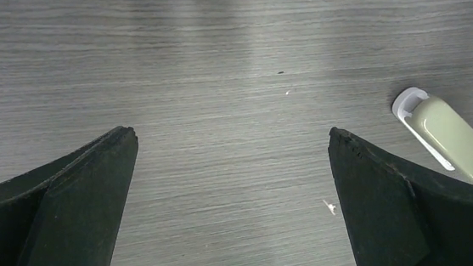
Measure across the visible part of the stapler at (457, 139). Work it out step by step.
Real size: about 3.7 cm
Edge pixels: (437, 160), (470, 127)
Size in pixels = sqrt((470 - 437)^2 + (160 - 127)^2) = 47 px
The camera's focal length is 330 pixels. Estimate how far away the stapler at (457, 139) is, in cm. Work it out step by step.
Depth = focal length * real size / size in pixels = 330 * 3.7 / 47 = 26.0 cm
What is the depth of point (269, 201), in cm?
28.7
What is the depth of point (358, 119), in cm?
27.5
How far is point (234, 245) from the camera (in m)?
0.296
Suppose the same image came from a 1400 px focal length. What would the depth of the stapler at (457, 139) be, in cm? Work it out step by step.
Depth = focal length * real size / size in pixels = 1400 * 3.7 / 47 = 110.2 cm
